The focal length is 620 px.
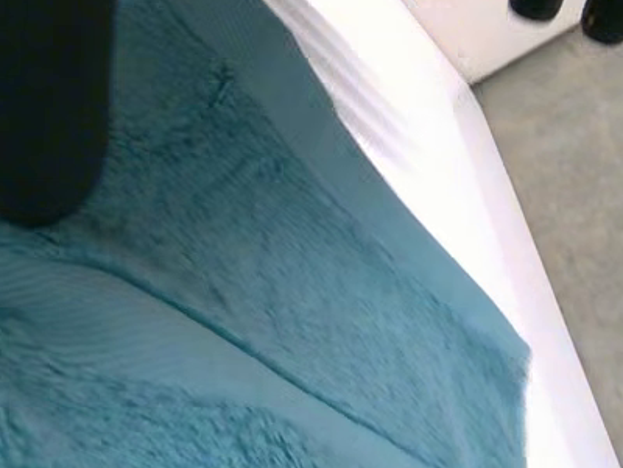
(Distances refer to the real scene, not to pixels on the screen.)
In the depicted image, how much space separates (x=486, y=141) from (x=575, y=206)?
12.9cm

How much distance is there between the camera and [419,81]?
1.933ft

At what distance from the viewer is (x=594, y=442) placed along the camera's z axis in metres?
0.51

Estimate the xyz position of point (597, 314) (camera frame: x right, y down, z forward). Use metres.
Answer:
(0.287, 0.081, 0.606)

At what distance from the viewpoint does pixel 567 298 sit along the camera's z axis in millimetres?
631

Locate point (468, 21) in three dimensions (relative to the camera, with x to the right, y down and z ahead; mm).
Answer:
(191, -259, 718)

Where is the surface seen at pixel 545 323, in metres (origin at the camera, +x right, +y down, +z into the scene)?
(0.219, 0.083, 0.568)

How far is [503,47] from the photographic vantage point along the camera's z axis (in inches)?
29.82

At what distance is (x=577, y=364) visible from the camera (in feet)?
1.91

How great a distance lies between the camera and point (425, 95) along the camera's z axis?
23.15 inches

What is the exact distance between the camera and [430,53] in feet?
2.25

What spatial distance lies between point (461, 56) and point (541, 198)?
21.1 cm

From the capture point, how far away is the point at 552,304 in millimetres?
612

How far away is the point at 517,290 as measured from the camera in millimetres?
541
